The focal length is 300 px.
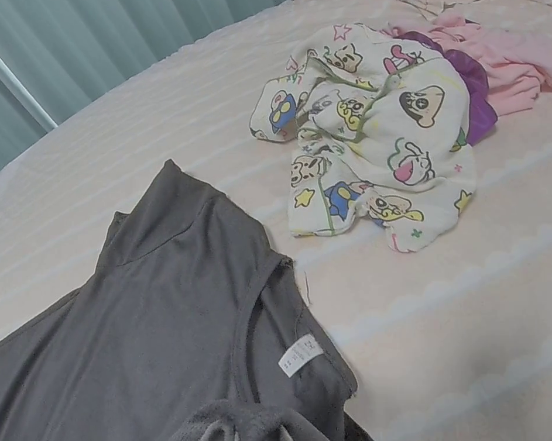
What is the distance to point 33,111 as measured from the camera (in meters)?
1.237

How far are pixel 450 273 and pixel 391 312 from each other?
57 mm

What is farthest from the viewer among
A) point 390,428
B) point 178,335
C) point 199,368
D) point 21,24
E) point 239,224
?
point 21,24

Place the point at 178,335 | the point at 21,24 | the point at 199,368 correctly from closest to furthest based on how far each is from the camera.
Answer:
the point at 199,368 → the point at 178,335 → the point at 21,24

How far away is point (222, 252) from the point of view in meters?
0.289

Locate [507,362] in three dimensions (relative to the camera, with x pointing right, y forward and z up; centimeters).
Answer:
(15.9, 16.5, -8.8)

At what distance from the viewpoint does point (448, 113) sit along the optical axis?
250 millimetres

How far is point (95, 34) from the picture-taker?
1.151m

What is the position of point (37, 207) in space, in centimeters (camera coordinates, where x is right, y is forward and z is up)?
(-55.2, 58.2, 4.7)

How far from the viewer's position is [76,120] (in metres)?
0.972

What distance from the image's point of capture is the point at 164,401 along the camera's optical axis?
0.209 meters

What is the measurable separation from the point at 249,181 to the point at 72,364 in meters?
0.292

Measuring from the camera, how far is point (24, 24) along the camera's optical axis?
0.983 meters

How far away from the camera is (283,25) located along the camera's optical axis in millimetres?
783

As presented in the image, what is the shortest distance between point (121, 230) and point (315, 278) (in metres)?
0.249

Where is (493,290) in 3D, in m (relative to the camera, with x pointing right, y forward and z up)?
(0.165, 0.200, -0.047)

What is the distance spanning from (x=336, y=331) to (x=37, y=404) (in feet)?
1.082

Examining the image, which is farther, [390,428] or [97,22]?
[97,22]

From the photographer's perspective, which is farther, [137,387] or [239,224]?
[239,224]

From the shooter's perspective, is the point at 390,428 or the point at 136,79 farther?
the point at 136,79

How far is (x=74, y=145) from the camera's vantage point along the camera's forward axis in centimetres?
76.1

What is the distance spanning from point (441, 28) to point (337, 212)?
0.306m

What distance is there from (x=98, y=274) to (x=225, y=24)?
4.651 feet
